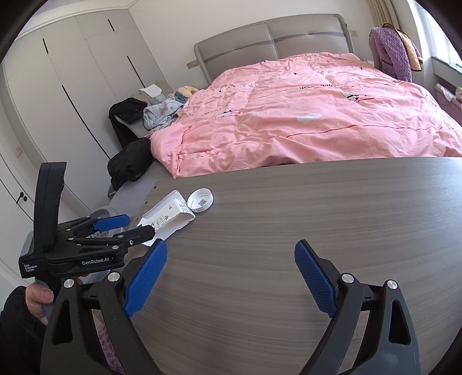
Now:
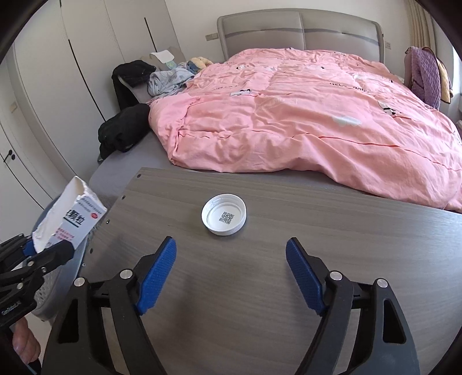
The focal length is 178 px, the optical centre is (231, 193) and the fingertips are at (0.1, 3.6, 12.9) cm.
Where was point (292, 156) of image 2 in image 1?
[265, 156]
